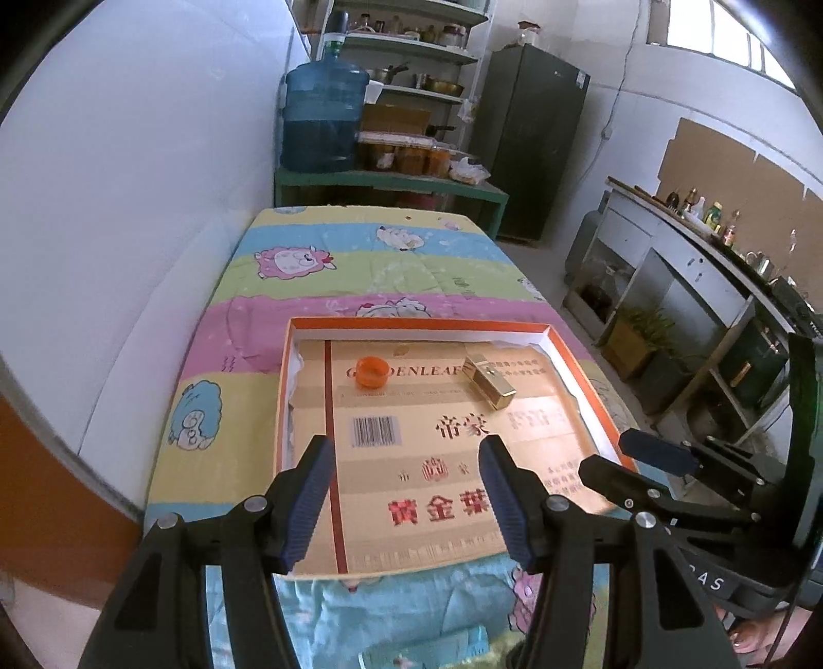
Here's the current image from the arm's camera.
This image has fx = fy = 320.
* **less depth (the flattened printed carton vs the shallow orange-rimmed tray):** the flattened printed carton
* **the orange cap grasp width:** 30 mm
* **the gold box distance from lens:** 288 mm
